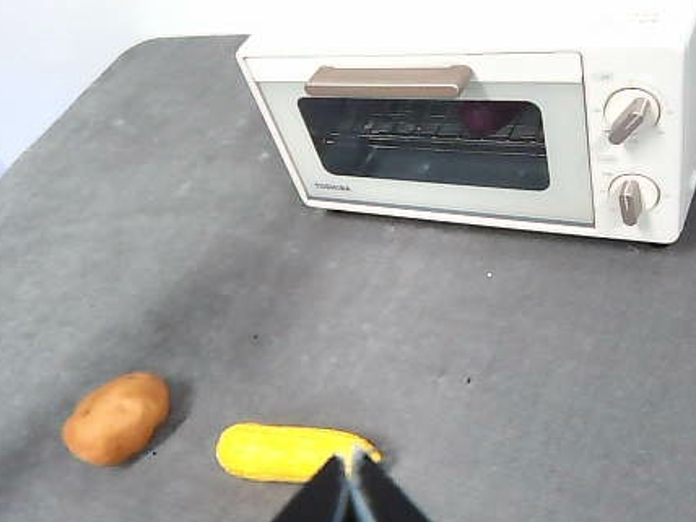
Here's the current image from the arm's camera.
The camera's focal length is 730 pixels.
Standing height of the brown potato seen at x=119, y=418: 2.1 inches
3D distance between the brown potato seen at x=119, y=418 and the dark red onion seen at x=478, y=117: 14.9 inches
